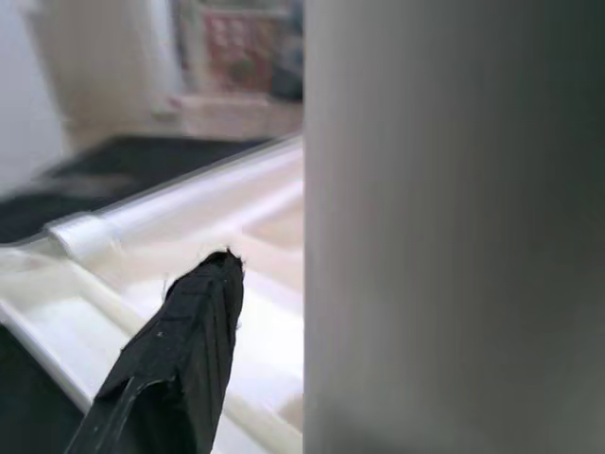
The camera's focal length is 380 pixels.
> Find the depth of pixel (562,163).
Roughly 5.3 centimetres.
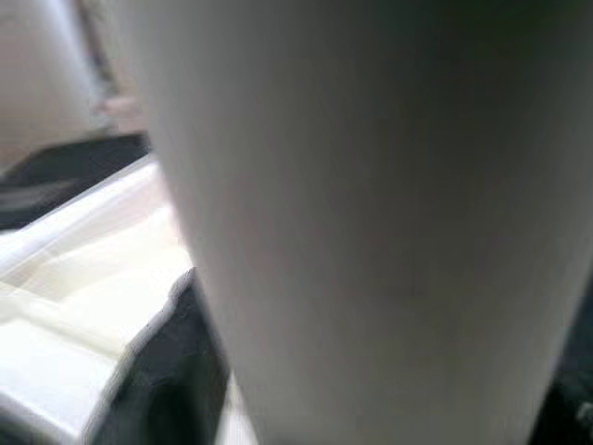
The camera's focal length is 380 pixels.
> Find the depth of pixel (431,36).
Roughly 3.5 centimetres.
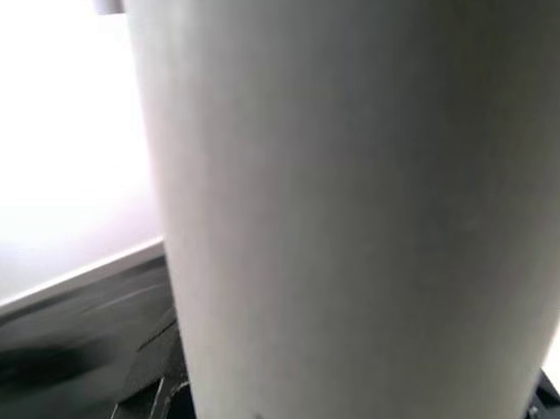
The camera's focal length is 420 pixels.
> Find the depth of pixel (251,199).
Roughly 4.7 centimetres.
